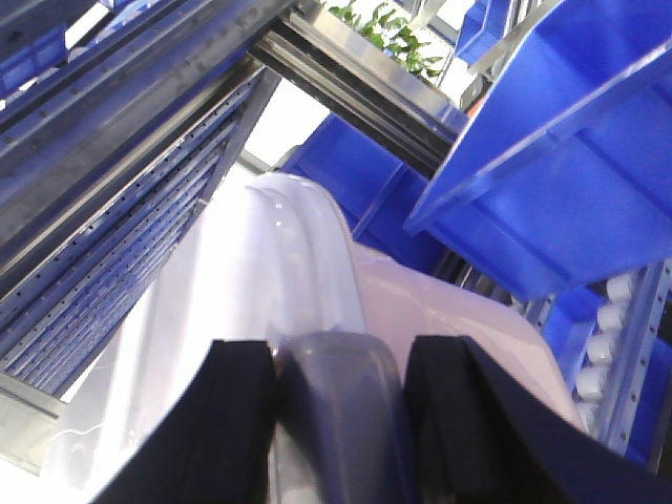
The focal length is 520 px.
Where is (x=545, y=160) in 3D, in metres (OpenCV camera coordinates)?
(0.179, -0.065, 0.447)

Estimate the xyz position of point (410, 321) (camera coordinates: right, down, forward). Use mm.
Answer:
(24, 27, 165)

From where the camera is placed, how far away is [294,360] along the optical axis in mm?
105

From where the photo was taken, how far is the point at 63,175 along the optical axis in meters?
0.48

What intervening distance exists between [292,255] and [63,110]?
1.415 feet

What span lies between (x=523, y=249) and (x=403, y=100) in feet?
1.19

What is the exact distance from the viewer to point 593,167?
0.43 metres

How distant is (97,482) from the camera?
17.3cm

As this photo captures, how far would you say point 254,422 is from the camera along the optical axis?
0.08 m

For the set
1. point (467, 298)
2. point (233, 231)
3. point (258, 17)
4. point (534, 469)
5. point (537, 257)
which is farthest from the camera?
point (258, 17)

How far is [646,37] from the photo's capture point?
76.4 cm

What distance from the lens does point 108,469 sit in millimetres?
168

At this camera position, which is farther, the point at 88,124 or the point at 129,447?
the point at 88,124

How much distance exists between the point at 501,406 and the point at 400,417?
22 millimetres

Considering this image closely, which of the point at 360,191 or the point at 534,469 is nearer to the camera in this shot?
the point at 534,469

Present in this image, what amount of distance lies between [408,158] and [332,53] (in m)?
0.20

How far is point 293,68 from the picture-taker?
787 millimetres

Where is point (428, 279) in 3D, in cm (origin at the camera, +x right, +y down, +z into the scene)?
(3.4, 1.6, 19.0)

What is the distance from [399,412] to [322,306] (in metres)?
0.03

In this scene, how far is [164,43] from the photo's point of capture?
0.59 metres

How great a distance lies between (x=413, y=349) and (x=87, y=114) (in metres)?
0.49

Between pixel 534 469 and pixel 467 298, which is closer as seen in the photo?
pixel 534 469

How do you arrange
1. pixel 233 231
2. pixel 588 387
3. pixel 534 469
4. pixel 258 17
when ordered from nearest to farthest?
pixel 534 469, pixel 233 231, pixel 588 387, pixel 258 17
